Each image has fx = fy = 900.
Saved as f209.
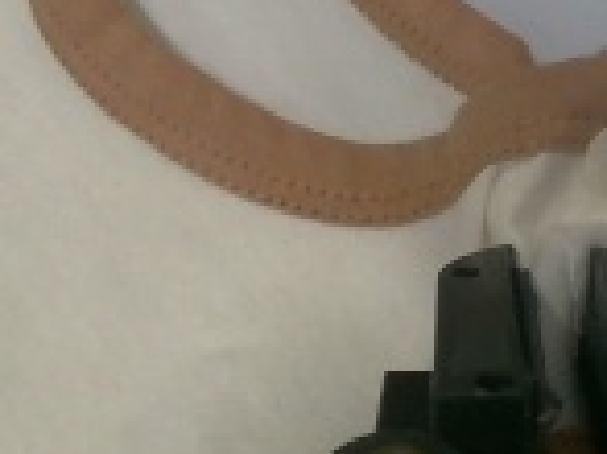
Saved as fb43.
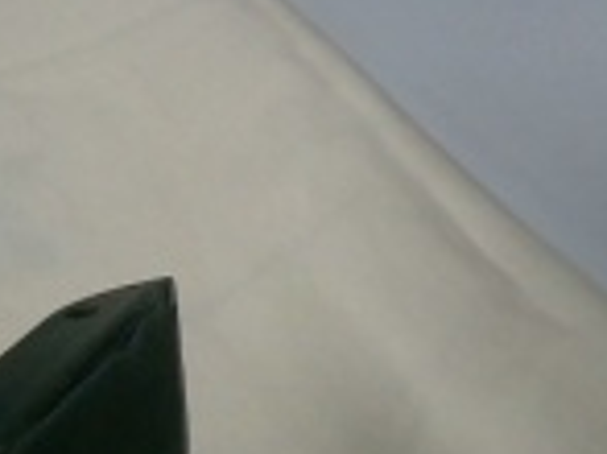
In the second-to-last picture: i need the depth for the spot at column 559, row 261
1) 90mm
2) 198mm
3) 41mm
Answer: 1
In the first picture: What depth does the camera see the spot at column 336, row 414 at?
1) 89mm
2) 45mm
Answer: 1
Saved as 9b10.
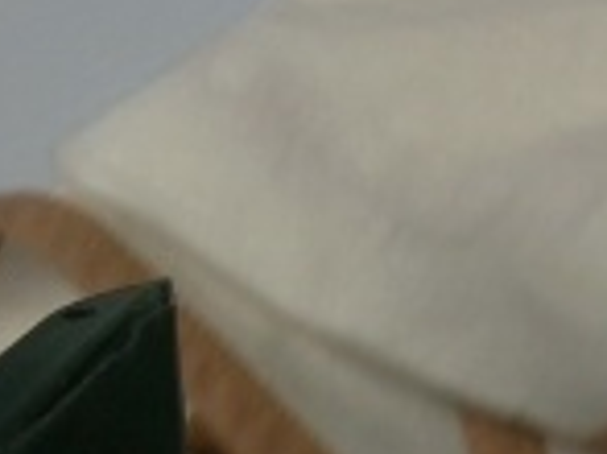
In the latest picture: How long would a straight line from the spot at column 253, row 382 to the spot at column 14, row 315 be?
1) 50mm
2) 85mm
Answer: 1
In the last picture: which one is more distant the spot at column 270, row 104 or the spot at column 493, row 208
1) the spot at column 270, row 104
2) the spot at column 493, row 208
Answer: 1
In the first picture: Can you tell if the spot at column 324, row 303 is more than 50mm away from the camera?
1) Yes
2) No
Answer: 1
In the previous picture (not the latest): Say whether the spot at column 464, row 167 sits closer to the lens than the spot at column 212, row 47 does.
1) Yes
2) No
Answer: 1
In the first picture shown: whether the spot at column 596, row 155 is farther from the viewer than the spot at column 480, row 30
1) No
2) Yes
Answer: 1
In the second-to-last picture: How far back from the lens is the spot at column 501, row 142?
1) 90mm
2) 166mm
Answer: 2
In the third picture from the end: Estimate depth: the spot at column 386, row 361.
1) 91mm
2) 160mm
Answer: 1
